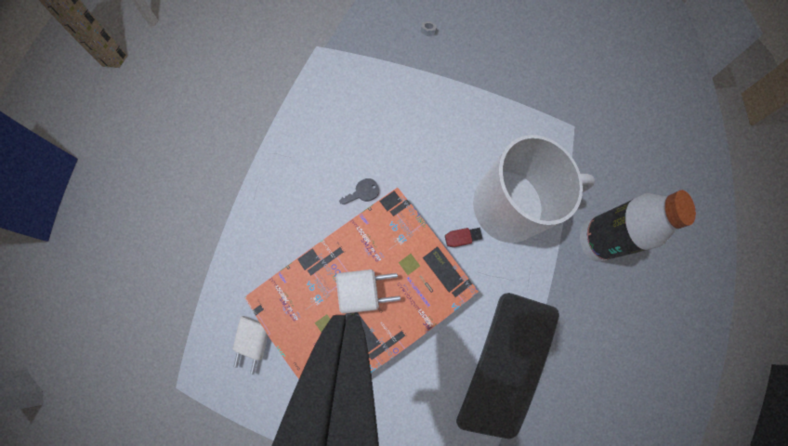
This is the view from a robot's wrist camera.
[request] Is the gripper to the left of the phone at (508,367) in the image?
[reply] Yes.
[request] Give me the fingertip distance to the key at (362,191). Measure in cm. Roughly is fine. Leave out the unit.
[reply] 20
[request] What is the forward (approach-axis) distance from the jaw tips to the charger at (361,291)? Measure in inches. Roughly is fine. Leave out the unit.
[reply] 3
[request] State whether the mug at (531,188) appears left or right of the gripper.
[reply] right
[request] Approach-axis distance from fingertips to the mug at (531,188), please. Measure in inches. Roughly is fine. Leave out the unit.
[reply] 8
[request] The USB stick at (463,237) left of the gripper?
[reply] No.
